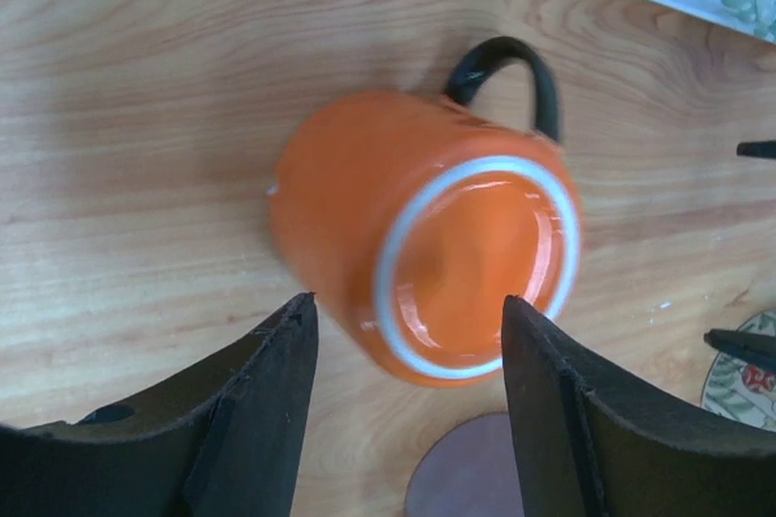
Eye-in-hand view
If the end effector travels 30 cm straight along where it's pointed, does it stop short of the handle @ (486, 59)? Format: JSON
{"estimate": false}

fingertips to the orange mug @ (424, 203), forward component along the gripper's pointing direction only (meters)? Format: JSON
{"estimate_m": 0.02}

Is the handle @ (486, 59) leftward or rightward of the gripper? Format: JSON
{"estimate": "right"}

